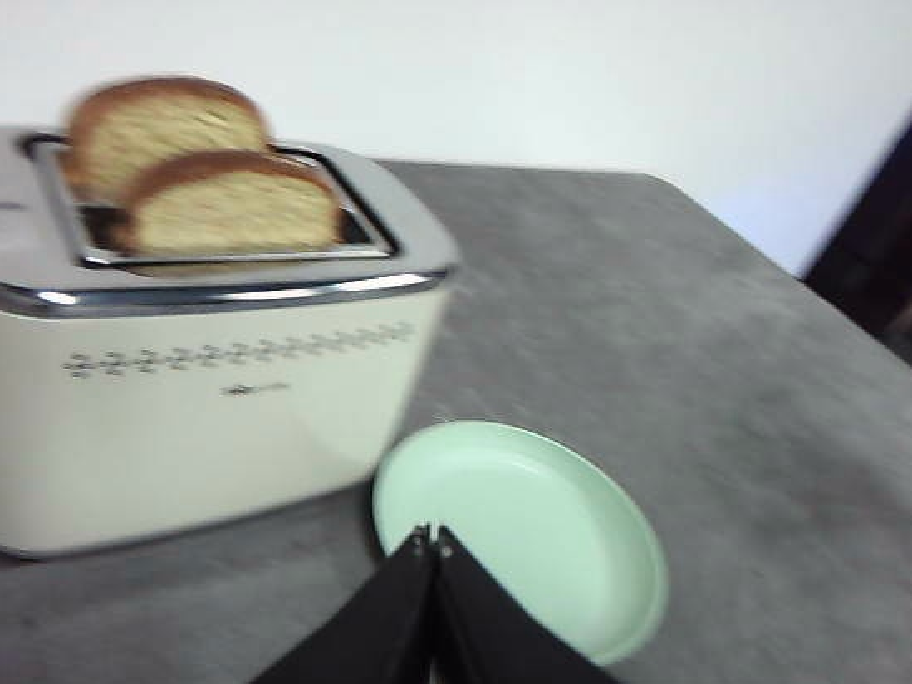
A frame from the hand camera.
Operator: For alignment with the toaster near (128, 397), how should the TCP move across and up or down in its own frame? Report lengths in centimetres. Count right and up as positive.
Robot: -13.7, -4.7
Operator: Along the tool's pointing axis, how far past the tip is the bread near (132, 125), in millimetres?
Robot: 277
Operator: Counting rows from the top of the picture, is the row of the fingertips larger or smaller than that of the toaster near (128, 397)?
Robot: larger
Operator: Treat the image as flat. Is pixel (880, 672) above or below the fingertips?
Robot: below
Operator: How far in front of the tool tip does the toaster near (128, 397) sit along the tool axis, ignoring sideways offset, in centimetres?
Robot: 20.6
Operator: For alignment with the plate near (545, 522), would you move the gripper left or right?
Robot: right
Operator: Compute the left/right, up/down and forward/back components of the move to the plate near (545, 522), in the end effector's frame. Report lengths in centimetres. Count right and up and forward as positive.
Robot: 8.1, -19.5, 35.2
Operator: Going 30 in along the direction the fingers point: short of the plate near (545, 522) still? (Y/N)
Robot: N
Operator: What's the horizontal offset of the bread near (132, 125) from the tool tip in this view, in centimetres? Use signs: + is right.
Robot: -14.5
